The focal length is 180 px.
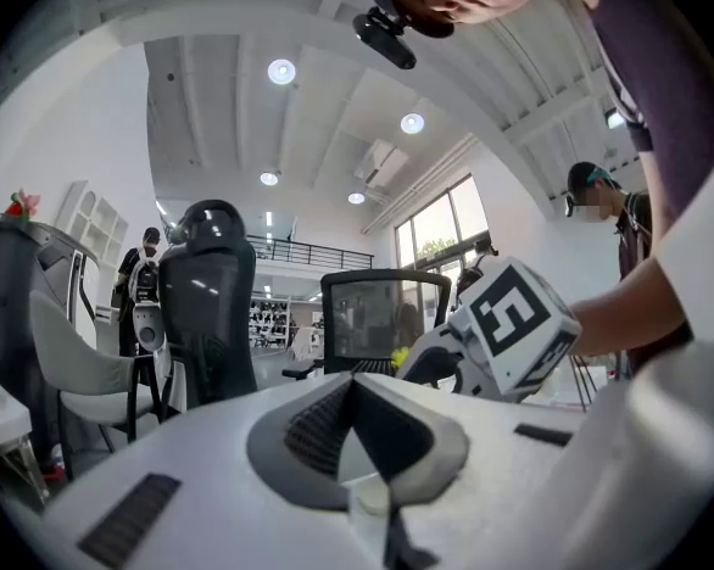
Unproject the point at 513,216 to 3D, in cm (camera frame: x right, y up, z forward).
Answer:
(290.7, 126.9, 269.3)

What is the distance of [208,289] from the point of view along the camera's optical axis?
0.43 m

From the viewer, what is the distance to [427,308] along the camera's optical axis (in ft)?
2.08

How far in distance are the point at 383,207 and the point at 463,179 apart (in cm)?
280.8

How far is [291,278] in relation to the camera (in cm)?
516.3

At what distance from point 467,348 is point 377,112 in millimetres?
5497

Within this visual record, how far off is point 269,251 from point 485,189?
586.6 centimetres

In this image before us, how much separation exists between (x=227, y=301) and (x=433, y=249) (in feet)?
17.23

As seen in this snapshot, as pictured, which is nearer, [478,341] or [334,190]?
[478,341]

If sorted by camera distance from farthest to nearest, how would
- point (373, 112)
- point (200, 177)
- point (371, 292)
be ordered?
point (200, 177) → point (373, 112) → point (371, 292)

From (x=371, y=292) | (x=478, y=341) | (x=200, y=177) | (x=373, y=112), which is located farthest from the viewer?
(x=200, y=177)

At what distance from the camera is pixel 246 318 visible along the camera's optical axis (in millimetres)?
439

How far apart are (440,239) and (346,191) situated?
363.2cm

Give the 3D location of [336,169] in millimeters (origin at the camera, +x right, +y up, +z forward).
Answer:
(-632, 3678, 5264)

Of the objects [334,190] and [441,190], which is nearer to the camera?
[441,190]

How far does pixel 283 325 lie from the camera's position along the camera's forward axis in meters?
5.25

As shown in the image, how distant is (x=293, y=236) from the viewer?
553.4 centimetres

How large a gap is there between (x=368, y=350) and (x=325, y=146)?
231.71 inches

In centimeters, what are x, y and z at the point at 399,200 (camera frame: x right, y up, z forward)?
(127.3, 255.8, 518.0)

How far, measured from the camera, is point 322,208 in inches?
235.90

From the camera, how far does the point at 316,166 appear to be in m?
5.21

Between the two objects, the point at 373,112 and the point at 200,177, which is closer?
the point at 373,112

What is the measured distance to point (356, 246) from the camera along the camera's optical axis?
21.541 ft
